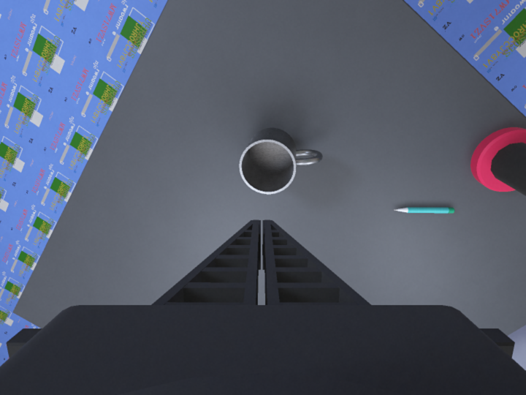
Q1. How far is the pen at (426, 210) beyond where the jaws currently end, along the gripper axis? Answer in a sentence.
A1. Counting only the direction the gripper points, the pen at (426, 210) is ahead of the jaw tips by 30.4 centimeters.

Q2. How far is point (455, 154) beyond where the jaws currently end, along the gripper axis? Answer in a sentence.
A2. Counting only the direction the gripper points, point (455, 154) is ahead of the jaw tips by 29.2 centimeters.

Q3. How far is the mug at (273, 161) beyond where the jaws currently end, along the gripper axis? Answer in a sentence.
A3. Counting only the direction the gripper points, the mug at (273, 161) is ahead of the jaw tips by 32.1 centimeters.

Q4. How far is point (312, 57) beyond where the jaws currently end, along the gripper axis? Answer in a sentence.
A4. Counting only the direction the gripper points, point (312, 57) is ahead of the jaw tips by 29.0 centimeters.

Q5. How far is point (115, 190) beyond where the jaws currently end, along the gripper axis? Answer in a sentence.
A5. Counting only the direction the gripper points, point (115, 190) is ahead of the jaw tips by 36.7 centimeters.

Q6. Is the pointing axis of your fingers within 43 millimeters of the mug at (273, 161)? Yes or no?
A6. Yes.

